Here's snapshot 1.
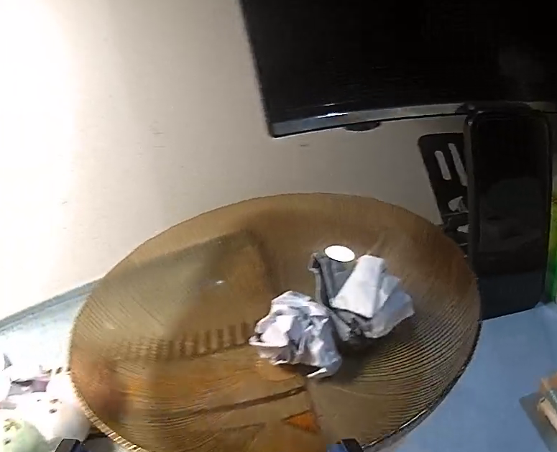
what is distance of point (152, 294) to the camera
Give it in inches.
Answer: 13.8
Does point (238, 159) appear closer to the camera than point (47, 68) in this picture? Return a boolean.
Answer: False
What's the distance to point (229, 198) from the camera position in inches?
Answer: 15.7
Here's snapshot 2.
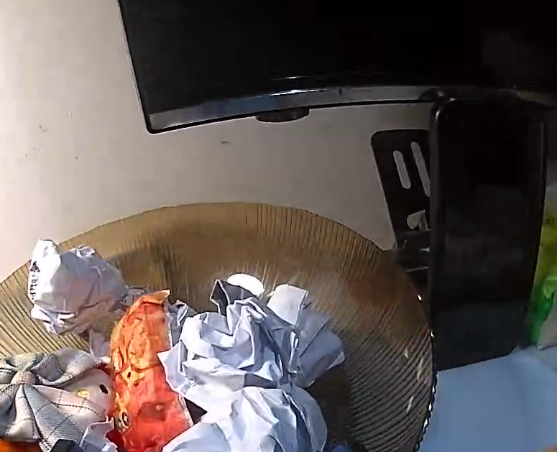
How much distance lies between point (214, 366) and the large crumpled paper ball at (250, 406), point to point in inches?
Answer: 1.5
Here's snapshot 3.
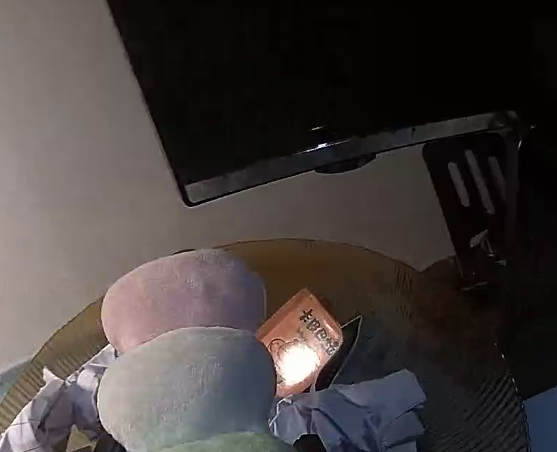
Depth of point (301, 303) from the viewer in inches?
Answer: 10.0
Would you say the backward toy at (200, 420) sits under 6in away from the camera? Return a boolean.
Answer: True
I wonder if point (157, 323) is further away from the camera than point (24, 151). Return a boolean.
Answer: False
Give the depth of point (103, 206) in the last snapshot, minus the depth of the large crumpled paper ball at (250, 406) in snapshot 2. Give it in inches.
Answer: 4.9
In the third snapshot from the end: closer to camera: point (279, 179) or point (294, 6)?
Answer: point (294, 6)
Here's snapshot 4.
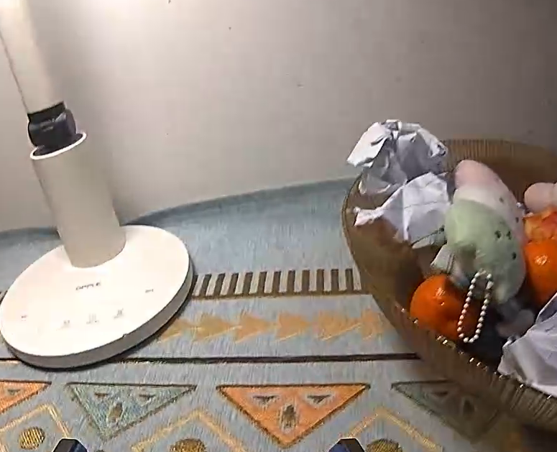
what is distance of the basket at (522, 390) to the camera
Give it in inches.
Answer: 5.5
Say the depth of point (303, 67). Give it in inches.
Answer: 13.0
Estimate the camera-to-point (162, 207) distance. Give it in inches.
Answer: 15.5
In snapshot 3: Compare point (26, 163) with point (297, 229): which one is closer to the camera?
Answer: point (26, 163)
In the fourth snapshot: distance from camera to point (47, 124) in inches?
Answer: 11.1
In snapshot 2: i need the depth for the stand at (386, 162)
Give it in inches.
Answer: 11.8
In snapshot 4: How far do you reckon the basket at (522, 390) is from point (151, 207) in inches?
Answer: 13.2
